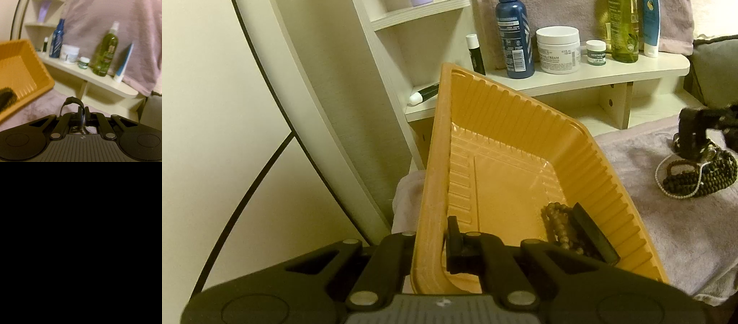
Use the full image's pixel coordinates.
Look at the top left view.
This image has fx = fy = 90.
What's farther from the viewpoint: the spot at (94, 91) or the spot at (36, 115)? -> The spot at (94, 91), it's more distant.
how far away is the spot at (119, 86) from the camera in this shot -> Looks like 9.9 inches.
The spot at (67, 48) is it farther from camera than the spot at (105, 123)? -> yes
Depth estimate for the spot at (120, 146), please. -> Its depth is about 1.6 inches.
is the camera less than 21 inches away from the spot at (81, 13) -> yes
